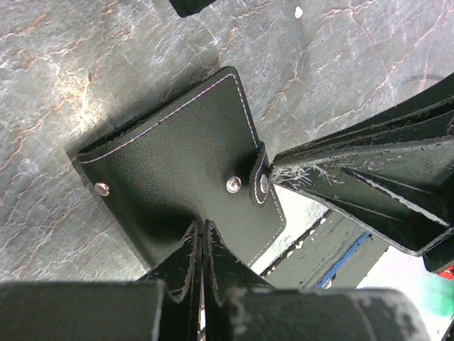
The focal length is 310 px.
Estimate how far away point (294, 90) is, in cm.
19.5
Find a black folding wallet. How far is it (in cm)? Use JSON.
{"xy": [166, 165], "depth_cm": 13.4}
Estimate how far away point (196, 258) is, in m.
0.102
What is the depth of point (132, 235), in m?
0.136
